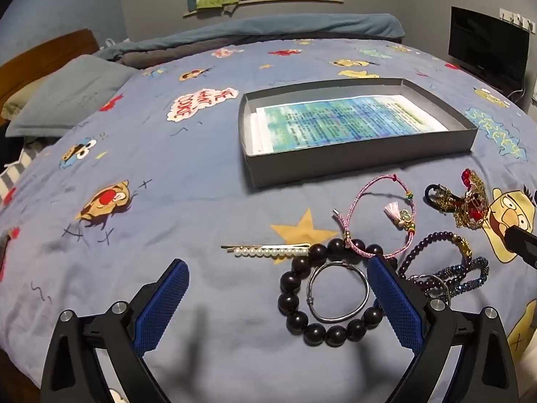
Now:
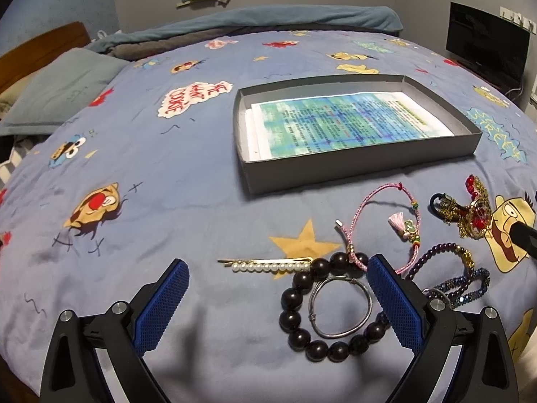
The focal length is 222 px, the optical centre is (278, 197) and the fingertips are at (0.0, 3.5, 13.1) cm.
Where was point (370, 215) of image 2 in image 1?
[367, 205]
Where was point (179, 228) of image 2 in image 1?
[186, 218]
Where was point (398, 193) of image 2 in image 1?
[393, 184]
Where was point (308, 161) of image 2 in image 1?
[307, 155]
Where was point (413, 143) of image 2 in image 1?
[407, 138]
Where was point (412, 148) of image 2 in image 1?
[406, 143]
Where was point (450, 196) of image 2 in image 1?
[445, 187]
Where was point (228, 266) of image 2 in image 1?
[231, 252]
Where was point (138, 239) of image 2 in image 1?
[146, 228]
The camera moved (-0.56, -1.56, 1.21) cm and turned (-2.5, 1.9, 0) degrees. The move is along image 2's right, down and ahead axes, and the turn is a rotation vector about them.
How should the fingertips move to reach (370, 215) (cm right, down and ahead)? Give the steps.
In image 1: (367, 205)
Lens distortion: small
Without the rotation = (367, 205) rotated by (2.5, -1.9, 0) degrees = (359, 195)
Shift in y = 195 - 215 = -20 px
Pixels from centre = 195 - 197 = -2 px
Depth = (focal length × move down - pixels from centre × move ahead) / shift = (222 × (-1.56) - (-2) × 1.21) / (-20) = (-346.32 - (-2.42)) / (-20) = -343.9 / (-20) = 17.2 cm
Right of the camera ≈ 7.6 cm
Down from the camera ≈ 1.4 cm
Offset = (right, down, depth) - fingertips = (7.6, 1.4, 17.2) - (0.0, 3.5, 13.1) = (7.6, -2.1, 4.1) cm
Is that point where the fingertips would close? no
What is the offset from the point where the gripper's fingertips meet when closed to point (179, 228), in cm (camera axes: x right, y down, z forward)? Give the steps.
In image 1: (186, 218)
Lens distortion: small
Without the rotation = (186, 218) rotated by (2.5, -1.9, 0) degrees = (178, 208)
Shift in y = 208 - 228 = -20 px
Pixels from centre = 208 - 197 = 11 px
Depth = (focal length × move down - pixels from centre × move ahead) / shift = (222 × (-1.56) - 11 × 1.21) / (-20) = (-346.32 - 13.31) / (-20) = -359.63 / (-20) = 18.0 cm
Right of the camera ≈ -8.6 cm
Down from the camera ≈ 2.7 cm
Offset = (right, down, depth) - fingertips = (-8.6, 2.7, 18.0) - (0.0, 3.5, 13.1) = (-8.6, -0.8, 4.9) cm
Is that point where the fingertips would close? no
